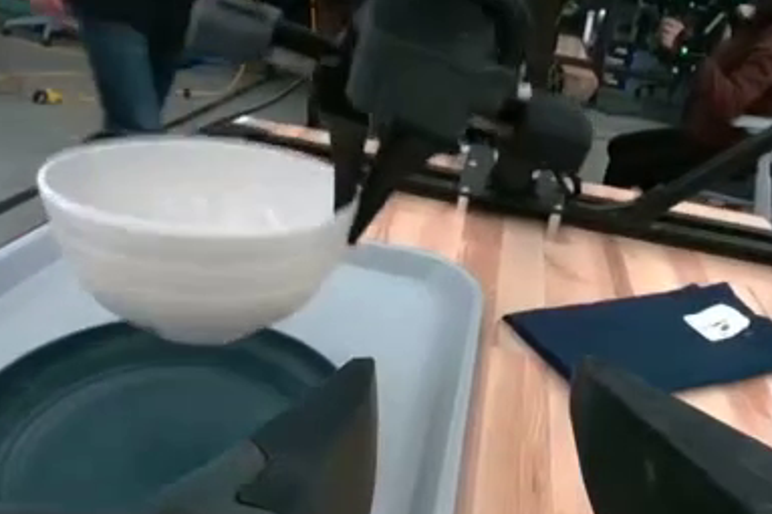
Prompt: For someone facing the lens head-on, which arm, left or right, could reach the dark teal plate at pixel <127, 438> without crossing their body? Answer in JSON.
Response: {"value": "right"}

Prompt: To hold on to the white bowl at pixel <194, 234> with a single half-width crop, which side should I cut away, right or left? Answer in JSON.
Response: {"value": "right"}

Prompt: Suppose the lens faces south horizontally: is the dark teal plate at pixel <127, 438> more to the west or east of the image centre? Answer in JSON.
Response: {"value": "east"}

